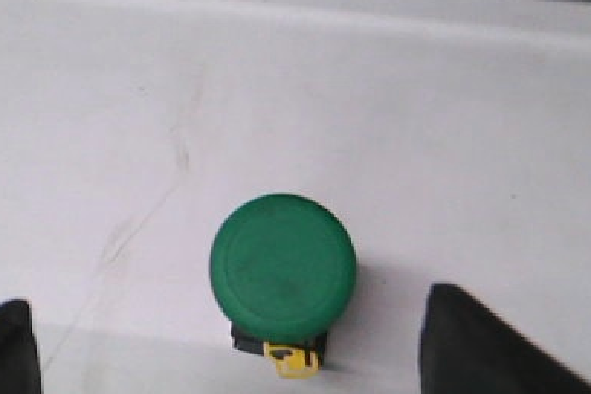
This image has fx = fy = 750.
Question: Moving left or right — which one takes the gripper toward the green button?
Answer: right

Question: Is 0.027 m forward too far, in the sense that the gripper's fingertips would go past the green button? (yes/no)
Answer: no

